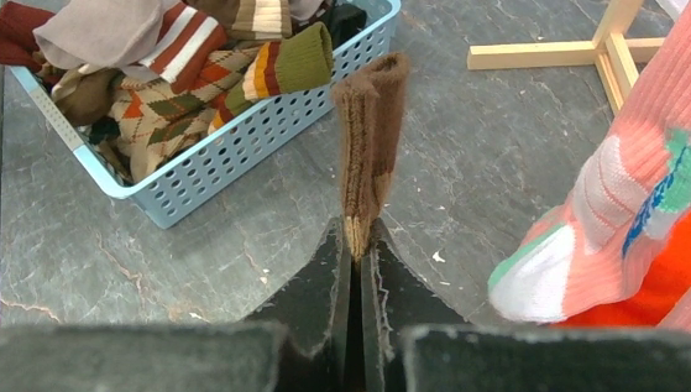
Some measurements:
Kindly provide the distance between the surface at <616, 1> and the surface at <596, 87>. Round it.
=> about 9cm
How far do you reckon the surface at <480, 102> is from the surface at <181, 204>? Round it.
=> about 29cm
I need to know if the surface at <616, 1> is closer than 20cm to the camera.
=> no
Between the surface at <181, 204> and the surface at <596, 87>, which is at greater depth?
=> the surface at <596, 87>
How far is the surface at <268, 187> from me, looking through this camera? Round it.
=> about 48cm
